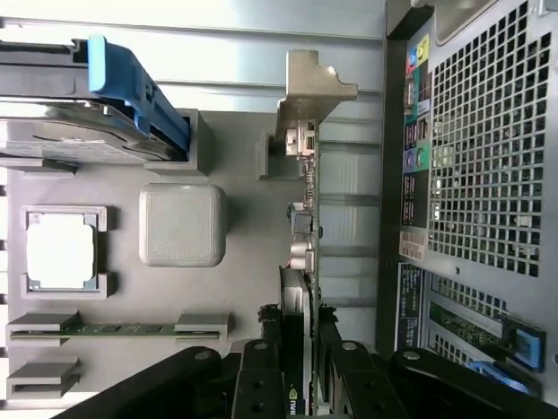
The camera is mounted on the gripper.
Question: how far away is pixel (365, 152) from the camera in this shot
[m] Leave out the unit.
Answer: 0.268

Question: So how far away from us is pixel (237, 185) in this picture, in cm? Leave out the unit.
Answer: 26.0

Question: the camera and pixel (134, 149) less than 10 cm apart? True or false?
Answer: False

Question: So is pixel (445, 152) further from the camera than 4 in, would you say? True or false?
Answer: True

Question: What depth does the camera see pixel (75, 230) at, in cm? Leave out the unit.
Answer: 23.8

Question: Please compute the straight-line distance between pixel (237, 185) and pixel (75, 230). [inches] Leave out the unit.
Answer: 4.5

